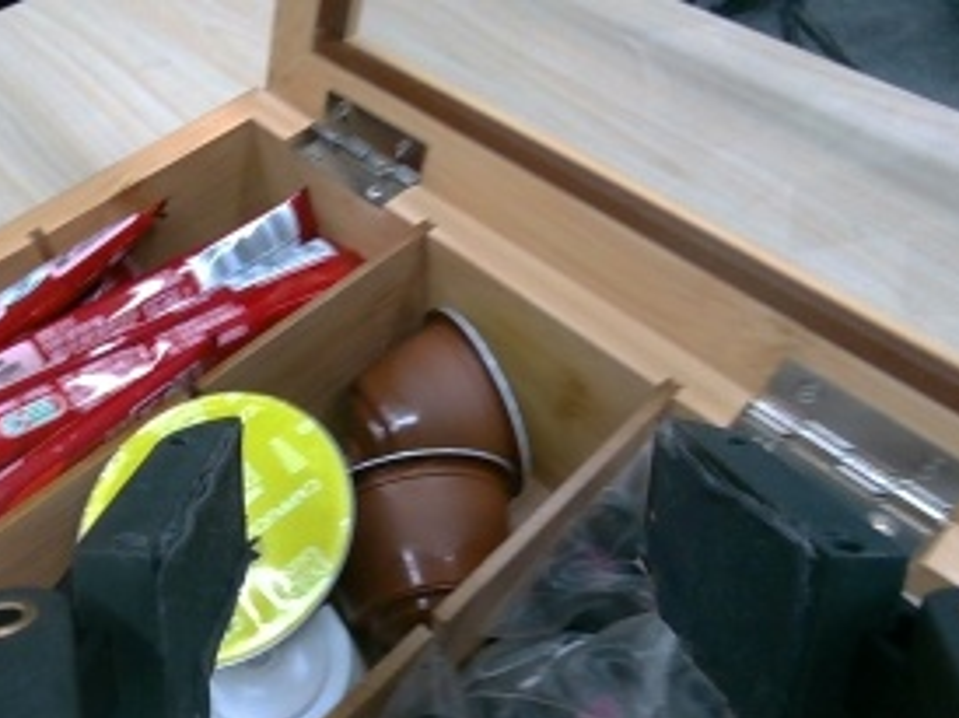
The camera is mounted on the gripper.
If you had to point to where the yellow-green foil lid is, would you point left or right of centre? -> Left
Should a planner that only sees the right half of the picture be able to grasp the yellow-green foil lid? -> No
